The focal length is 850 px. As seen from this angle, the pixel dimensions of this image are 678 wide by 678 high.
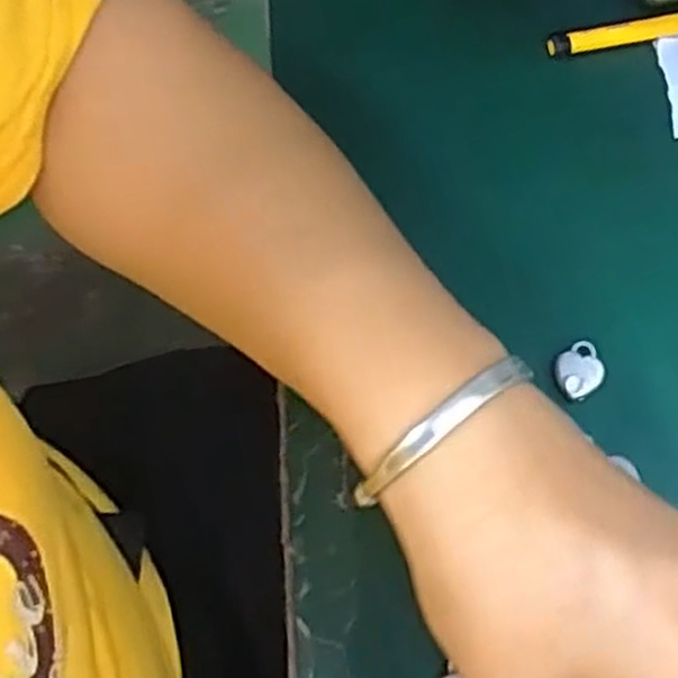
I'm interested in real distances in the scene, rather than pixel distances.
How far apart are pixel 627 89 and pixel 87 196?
0.676 ft

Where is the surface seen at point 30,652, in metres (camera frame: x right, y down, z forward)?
(-0.070, 0.072, 0.239)

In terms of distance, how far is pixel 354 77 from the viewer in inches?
13.40

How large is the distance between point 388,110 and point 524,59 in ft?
0.204

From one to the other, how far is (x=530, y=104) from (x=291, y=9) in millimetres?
108

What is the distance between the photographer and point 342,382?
0.221 meters

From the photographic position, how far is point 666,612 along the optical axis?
192 millimetres

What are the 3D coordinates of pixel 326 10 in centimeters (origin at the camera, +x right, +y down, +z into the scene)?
(-0.5, -14.1, 35.5)

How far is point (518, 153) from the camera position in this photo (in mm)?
321

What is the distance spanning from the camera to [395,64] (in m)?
0.342

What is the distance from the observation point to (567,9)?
0.335 meters

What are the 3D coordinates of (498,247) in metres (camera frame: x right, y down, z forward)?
(0.060, -0.034, 0.311)

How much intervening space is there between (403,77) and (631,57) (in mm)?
97

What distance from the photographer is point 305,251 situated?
0.231 meters

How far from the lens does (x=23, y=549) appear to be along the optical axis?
242mm

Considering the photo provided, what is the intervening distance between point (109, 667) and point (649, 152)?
0.250 metres

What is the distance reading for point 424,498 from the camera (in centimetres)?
20.9

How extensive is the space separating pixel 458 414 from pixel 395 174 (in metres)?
0.140
